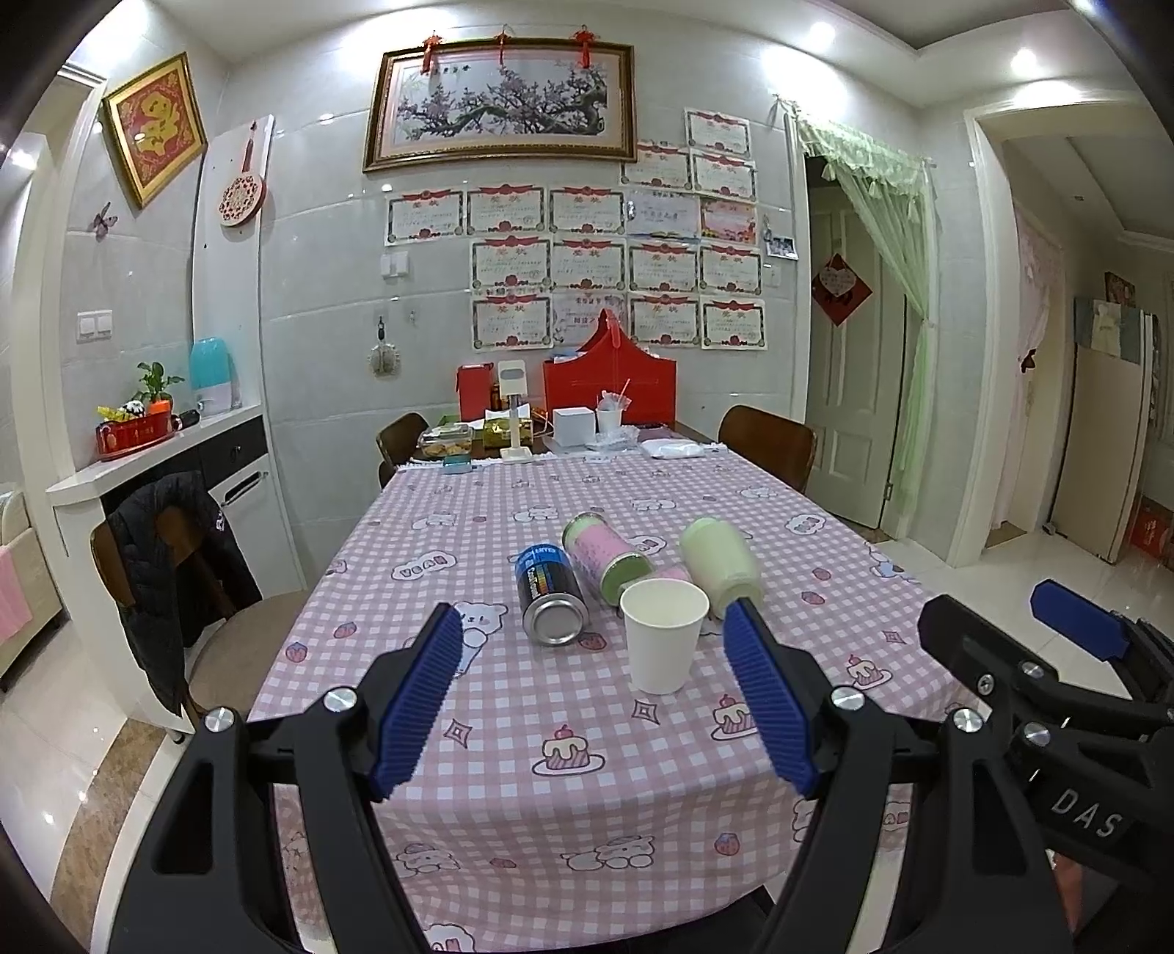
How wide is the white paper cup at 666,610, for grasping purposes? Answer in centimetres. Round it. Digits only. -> 6
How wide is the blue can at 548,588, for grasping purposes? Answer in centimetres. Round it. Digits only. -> 6
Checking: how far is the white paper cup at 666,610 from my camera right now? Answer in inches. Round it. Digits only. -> 14
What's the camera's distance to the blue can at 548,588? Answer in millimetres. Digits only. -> 429
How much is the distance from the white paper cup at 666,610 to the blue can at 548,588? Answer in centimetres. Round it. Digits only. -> 12
